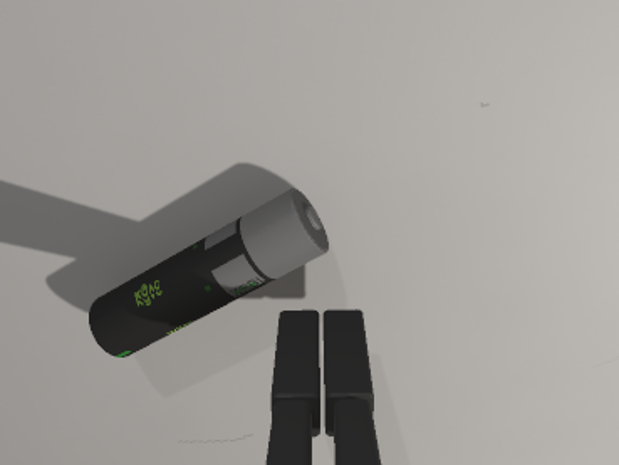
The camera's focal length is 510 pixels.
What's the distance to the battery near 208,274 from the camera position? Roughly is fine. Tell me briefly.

Looks like 5 inches.

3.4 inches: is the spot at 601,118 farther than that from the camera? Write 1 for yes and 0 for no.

1

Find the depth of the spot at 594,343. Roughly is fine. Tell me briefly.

6 inches from the camera.

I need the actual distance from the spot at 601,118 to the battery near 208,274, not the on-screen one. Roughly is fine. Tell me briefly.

Estimated: 4 inches.

